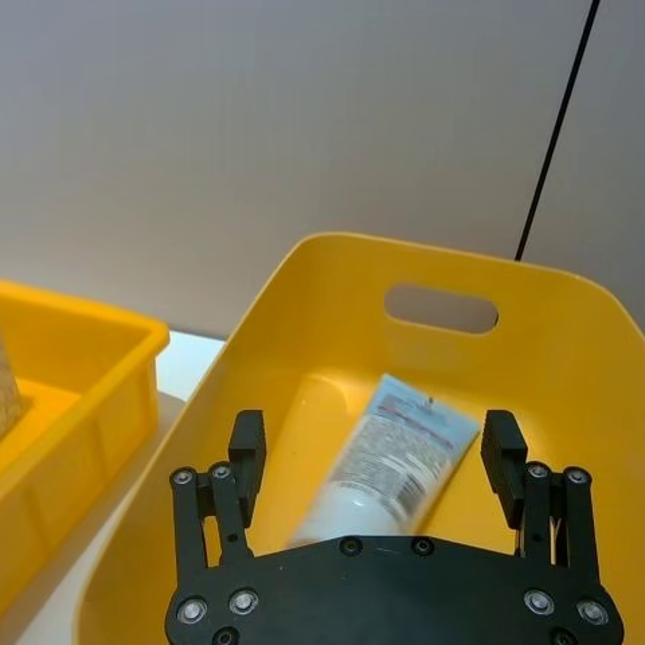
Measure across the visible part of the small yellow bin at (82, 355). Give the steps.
Actual size: about 17.2 cm
Edge pixels: (1, 612), (85, 301)
Apparent size = sqrt((85 - 1)^2 + (612 - 301)^2) = 322 px
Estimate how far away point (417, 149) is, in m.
0.339
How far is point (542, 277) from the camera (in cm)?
35.0
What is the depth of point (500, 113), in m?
0.321
